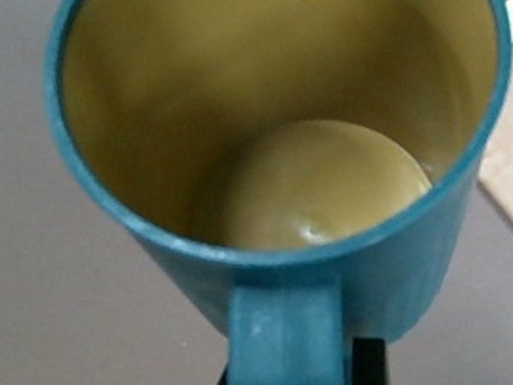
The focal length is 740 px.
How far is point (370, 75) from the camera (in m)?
0.192
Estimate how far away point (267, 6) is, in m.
0.174
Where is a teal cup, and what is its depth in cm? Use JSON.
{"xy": [267, 4], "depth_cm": 17.3}
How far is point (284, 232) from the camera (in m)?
0.201
